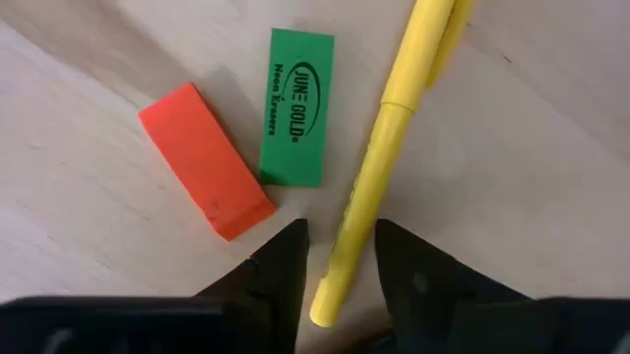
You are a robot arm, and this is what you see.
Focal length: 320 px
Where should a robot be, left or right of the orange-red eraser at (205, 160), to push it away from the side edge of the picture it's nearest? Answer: Left.
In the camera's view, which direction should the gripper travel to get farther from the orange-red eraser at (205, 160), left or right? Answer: Right.
